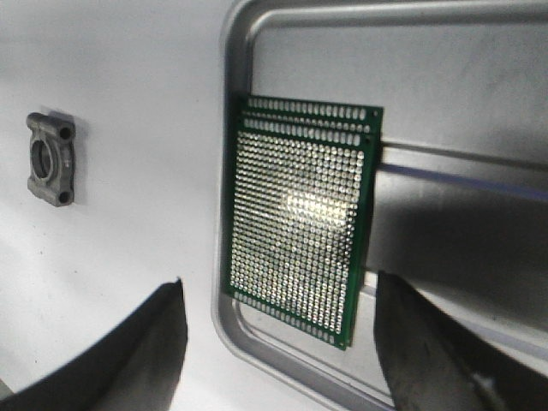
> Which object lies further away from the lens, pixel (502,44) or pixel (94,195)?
pixel (94,195)
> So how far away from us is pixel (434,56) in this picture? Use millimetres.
125
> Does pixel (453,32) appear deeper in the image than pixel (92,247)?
No.
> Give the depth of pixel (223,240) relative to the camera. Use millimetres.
183
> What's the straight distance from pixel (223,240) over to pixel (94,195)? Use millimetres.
114
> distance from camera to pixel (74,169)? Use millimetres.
265
